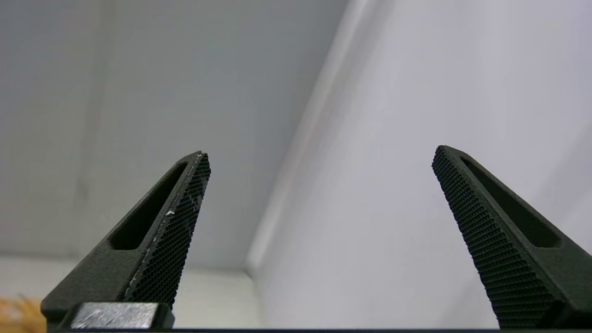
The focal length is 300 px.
Is the distance from the camera to the point at [435, 204] greater than the distance to the point at [374, 244]? Yes or no?
Answer:
no
From where the camera sits, does the point at [106, 102] lie nearer than the point at [148, 255]? Yes or no?
Answer:
no
What is the distance between the camera and the point at [68, 80]? Answer in cm.
Answer:
roughly 50.7 centimetres
How far from the point at [68, 80] is the point at [553, 270]? Answer in cm.
Answer:
roughly 65.2 centimetres
